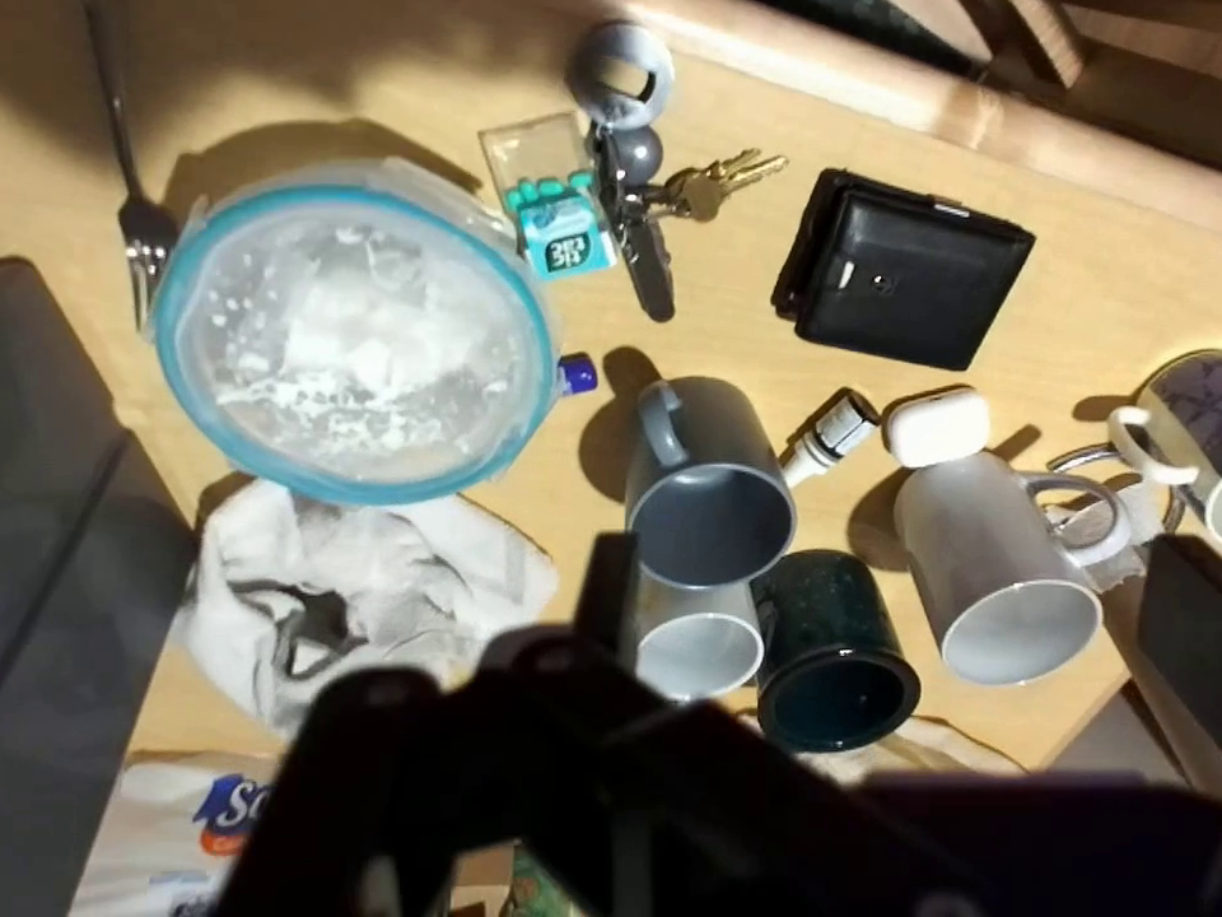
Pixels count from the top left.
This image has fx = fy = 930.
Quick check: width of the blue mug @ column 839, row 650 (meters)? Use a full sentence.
The width of the blue mug @ column 839, row 650 is 0.083 meters.
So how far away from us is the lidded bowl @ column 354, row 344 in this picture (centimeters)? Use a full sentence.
The distance from the camera to the lidded bowl @ column 354, row 344 is 39.6 centimeters.
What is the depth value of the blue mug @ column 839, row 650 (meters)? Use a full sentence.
In camera coordinates, the blue mug @ column 839, row 650 has a depth of 0.562 meters.
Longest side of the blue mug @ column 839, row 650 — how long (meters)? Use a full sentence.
Measured along its longest side, the blue mug @ column 839, row 650 is about 0.132 meters.
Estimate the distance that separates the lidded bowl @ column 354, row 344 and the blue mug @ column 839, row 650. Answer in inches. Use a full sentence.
In the real scene, the lidded bowl @ column 354, row 344 and the blue mug @ column 839, row 650 are separated by 12.8 inches, point to point.
